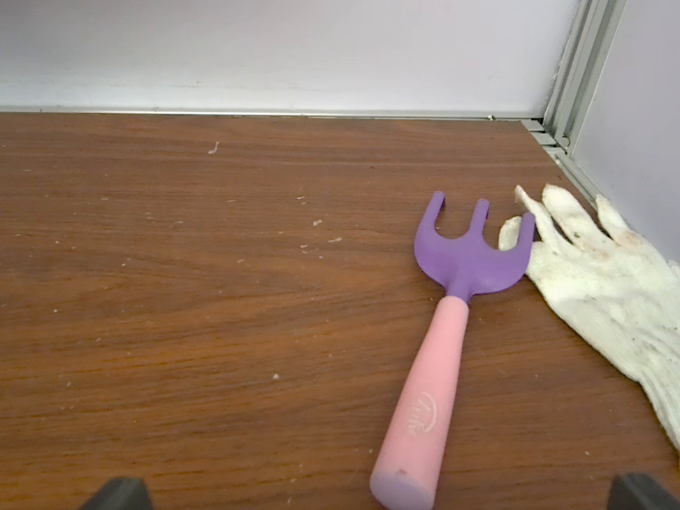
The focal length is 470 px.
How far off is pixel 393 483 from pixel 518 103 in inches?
18.24

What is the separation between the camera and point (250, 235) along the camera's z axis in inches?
12.91

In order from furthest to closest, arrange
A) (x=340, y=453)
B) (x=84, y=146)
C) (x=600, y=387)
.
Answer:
1. (x=84, y=146)
2. (x=600, y=387)
3. (x=340, y=453)

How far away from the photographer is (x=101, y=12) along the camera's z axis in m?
0.417

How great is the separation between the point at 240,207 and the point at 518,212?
216mm

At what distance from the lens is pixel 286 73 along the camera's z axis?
1.551ft

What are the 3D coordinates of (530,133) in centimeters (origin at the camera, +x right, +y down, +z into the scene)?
(20.0, -11.9, 47.6)

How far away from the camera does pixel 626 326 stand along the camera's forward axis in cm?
26.8

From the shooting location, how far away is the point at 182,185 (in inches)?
14.66

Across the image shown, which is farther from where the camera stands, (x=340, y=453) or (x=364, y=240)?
(x=364, y=240)

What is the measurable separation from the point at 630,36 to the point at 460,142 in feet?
0.621

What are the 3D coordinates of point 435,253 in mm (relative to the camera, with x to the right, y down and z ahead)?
(60, -2, 291)

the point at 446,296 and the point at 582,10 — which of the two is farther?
the point at 582,10

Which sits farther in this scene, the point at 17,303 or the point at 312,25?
the point at 312,25

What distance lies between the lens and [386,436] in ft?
0.670

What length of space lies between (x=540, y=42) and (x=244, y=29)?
316 millimetres

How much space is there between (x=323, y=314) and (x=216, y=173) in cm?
17.3

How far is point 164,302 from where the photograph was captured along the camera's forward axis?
279 millimetres

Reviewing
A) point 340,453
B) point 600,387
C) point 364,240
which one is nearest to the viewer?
point 340,453

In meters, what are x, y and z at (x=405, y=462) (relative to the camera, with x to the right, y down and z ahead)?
(0.026, 0.075, 0.189)

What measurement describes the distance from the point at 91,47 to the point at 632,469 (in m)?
0.503

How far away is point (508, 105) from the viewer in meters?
0.529

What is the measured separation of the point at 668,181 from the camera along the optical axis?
396 millimetres
